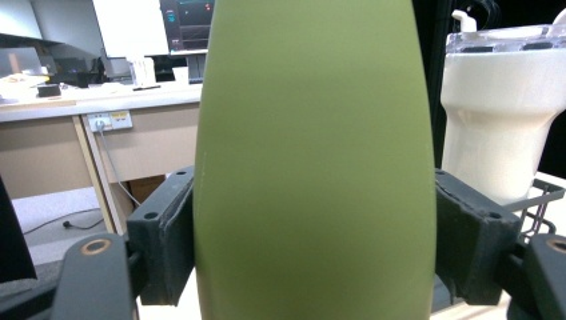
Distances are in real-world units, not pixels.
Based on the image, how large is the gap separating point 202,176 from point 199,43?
1.824 metres

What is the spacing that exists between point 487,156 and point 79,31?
4791mm

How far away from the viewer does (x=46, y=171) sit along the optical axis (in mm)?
1317

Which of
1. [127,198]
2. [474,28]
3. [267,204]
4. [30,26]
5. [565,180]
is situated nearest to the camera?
[267,204]

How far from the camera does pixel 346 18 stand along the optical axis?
2.66 inches

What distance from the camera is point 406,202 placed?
0.067m

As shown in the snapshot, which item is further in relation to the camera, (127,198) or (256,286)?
(127,198)

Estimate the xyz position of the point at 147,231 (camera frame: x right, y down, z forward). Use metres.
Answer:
(-0.032, 0.017, 0.068)

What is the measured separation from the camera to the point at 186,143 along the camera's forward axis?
57.67 inches

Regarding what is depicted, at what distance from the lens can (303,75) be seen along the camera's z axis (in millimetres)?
67

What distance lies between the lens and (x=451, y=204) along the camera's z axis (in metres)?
0.078

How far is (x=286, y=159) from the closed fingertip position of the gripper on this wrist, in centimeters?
4.9

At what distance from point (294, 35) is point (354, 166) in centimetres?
3.3

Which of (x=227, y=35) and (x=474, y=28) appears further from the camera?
(x=474, y=28)

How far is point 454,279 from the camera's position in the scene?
76 millimetres

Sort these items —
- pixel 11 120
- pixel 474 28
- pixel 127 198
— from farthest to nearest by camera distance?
1. pixel 127 198
2. pixel 11 120
3. pixel 474 28

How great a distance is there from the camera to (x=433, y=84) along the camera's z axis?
4.480ft

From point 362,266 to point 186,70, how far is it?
1.528 m

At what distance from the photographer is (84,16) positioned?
3.690 meters

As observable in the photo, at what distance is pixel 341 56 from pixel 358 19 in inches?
0.40

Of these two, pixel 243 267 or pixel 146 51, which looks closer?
pixel 243 267

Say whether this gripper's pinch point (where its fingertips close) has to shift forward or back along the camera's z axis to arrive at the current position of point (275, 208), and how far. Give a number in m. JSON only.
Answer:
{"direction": "back", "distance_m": 0.047}

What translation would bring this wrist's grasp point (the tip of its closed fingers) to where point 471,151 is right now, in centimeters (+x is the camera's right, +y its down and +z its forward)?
(16.8, -1.6, 15.6)

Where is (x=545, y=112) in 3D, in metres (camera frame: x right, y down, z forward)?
(0.213, -0.039, 0.234)

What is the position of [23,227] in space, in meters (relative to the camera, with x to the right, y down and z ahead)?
(-1.532, 0.396, 1.698)

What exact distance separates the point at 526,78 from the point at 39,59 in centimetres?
505.1

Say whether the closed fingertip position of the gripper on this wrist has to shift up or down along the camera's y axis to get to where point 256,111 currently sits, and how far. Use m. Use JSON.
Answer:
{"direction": "up", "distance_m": 0.019}
